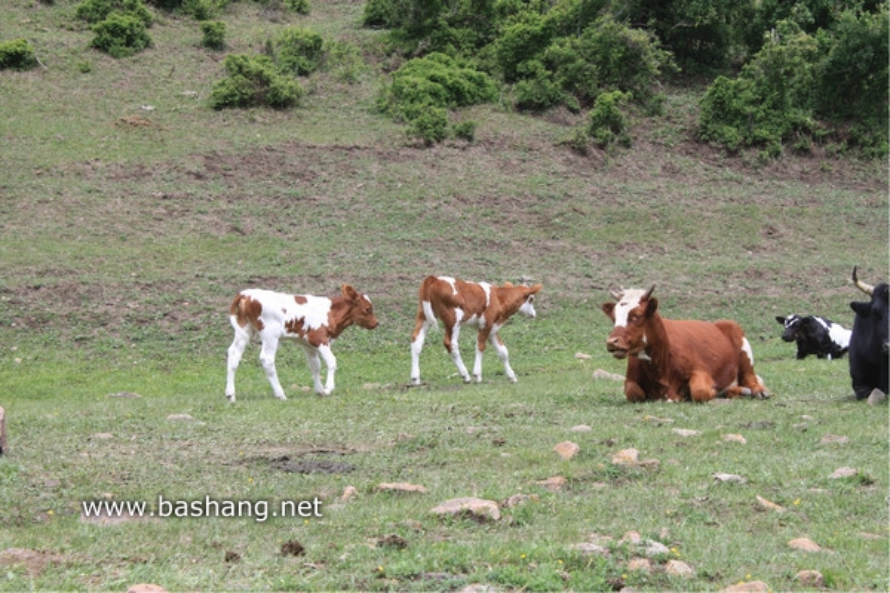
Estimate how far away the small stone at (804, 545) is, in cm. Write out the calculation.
Opposite edges: (787, 542), (821, 550)
Actual size ≈ 23.3 cm
Size in pixels = √((821 − 787)² + (550 − 542)²) = 35 px
Focal length ≈ 1120 px
Distance from the camera = focal length × actual size ÷ size in pixels = 1120 × 23.3 ÷ 35 = 745.6 cm
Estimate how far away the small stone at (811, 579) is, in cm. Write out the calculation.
Opposite edges: (795, 578), (824, 578)
Actual size ≈ 18.2 cm
Size in pixels = 824 − 795 = 29 px
Distance from the camera = focal length × actual size ÷ size in pixels = 1120 × 18.2 ÷ 29 = 702.9 cm
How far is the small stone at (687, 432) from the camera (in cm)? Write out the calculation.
Opposite edges: (671, 430), (699, 433)
Actual size ≈ 29.1 cm
Size in pixels = √((699 − 671)² + (433 − 430)²) = 28 px
Distance from the camera = focal length × actual size ÷ size in pixels = 1120 × 29.1 ÷ 28 = 1164.0 cm
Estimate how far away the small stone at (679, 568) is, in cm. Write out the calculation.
Opposite edges: (664, 566), (694, 570)
Actual size ≈ 19.0 cm
Size in pixels = √((694 − 664)² + (570 − 566)²) = 30 px
Distance from the camera = focal length × actual size ÷ size in pixels = 1120 × 19.0 ÷ 30 = 709.3 cm
